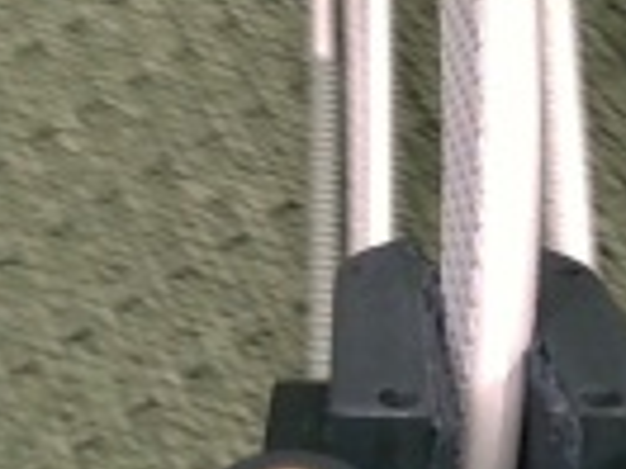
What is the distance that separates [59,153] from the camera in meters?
0.246

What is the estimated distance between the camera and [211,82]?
9.69 inches

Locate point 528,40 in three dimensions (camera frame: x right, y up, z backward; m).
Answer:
(0.018, 0.016, -0.085)

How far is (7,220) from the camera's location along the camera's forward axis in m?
0.241

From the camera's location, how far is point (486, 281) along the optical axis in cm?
8.5

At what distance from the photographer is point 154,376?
8.49 inches

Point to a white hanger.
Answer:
(486, 59)

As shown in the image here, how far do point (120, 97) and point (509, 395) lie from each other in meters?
0.182

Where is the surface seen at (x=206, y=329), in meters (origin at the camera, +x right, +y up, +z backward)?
(-0.022, -0.020, -0.218)

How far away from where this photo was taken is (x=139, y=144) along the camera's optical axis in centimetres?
24.2

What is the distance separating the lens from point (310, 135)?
0.234 meters

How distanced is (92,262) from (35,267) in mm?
13

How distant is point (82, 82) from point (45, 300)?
5.7 cm

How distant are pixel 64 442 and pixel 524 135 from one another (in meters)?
0.154

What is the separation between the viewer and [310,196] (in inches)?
8.92
